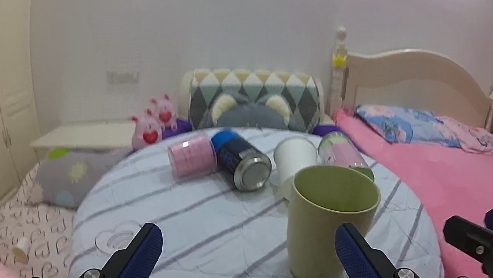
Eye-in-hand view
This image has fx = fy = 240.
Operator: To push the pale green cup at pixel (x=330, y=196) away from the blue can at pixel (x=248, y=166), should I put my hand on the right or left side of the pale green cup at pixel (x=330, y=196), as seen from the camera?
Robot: Left.
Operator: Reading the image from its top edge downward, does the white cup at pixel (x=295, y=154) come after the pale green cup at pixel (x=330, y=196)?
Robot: No.
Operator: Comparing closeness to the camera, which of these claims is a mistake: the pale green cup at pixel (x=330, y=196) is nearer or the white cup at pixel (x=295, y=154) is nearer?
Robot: The white cup is nearer.
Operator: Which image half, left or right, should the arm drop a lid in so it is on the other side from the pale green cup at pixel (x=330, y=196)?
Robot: Left.
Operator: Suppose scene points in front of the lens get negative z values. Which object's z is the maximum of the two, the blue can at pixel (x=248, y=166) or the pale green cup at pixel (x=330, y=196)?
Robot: The pale green cup.
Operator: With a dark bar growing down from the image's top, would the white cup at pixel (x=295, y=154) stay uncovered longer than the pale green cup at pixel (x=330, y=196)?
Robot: No.
